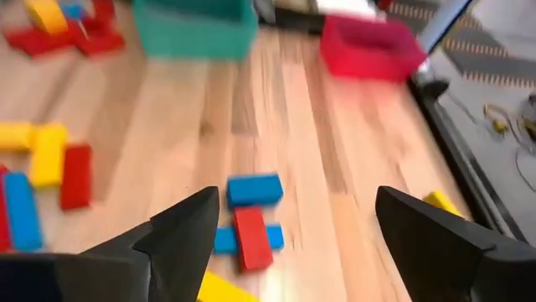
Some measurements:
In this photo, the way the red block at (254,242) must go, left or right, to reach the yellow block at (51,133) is left.
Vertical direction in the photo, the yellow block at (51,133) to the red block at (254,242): down.
